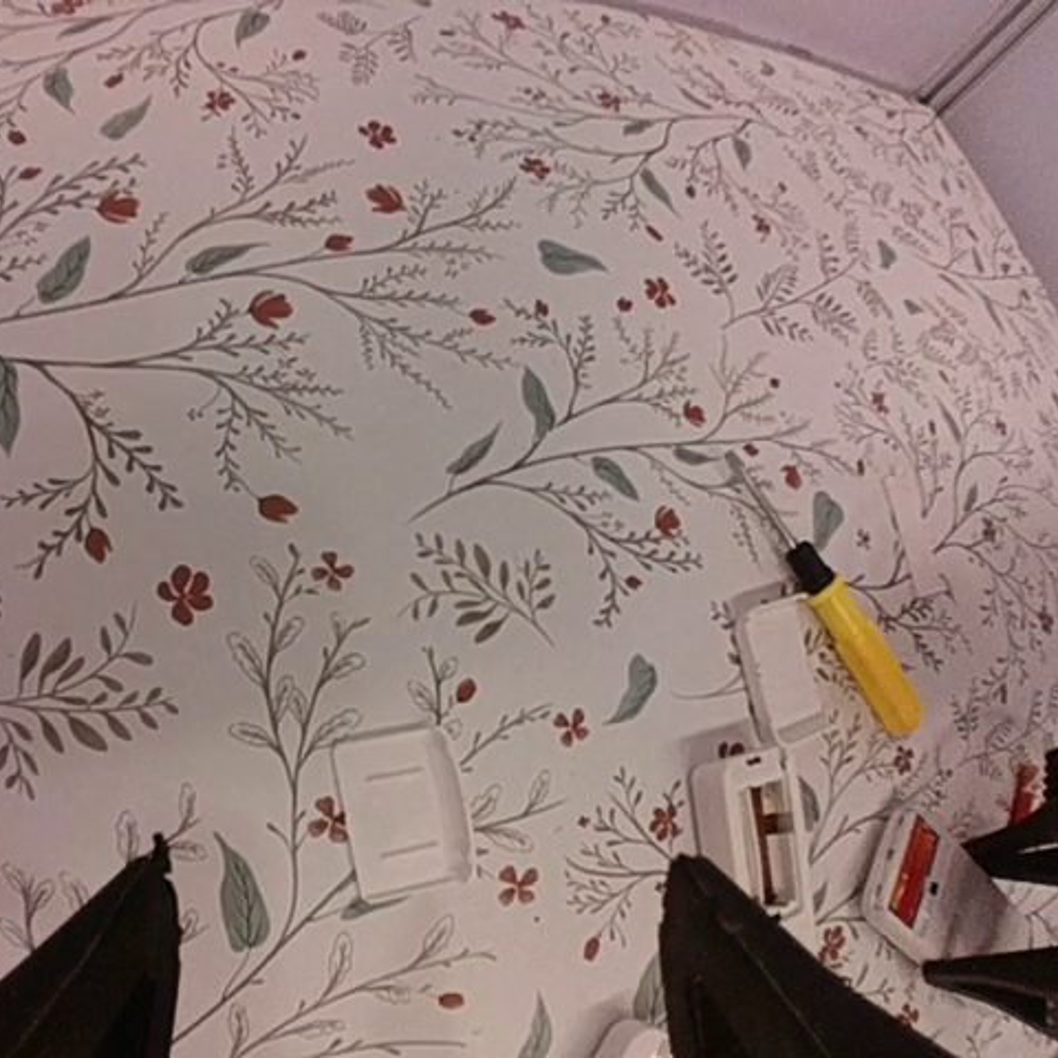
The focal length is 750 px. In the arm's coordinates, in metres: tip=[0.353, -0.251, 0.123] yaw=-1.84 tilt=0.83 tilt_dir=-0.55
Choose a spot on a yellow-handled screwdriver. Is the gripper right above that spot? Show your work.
Yellow-handled screwdriver: pixel (858, 640)
Going straight down, the gripper lands at: (299, 835)
Offset right in the picture ≈ 0.215 m
Offset up in the picture ≈ 0.062 m
Picture right, in the arm's axes = (cos(yaw), sin(yaw)) = (cos(-1.84), sin(-1.84)) = (-0.266, -0.964)
Picture up, in the arm's axes = (-sin(yaw), cos(yaw)) = (0.964, -0.266)
Move = offset right × picture right + offset up × picture up = 0.215 × (-0.266, -0.964) + 0.062 × (0.964, -0.266) = (0.003, -0.224) m
Target = tip + move = (0.353, -0.251) + (0.003, -0.224) = (0.356, -0.475) m
Distance to move = √(0.003² + (-0.224)²) = 0.224 m
Lined up (within 0.02 m)? 0.224 ≥ 0.02, so no
